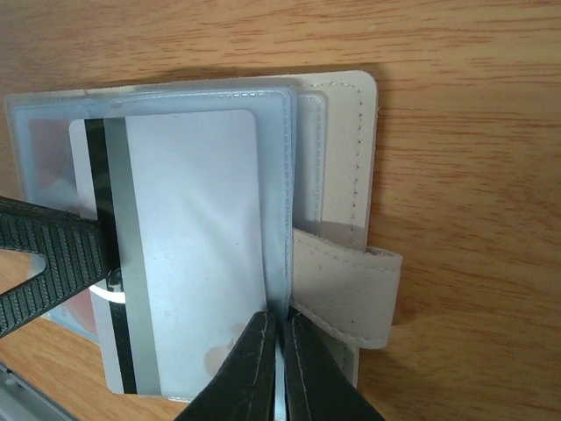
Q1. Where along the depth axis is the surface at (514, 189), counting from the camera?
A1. Estimated at 6.9 centimetres.

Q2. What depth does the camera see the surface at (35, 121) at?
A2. Its depth is about 13.2 centimetres.

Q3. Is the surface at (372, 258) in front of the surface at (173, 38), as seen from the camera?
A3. yes

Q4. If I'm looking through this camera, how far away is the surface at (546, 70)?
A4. Around 6.4 centimetres.

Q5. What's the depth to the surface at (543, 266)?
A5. It's roughly 6.8 centimetres from the lens.

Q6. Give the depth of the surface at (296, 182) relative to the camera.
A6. 8.5 centimetres from the camera.

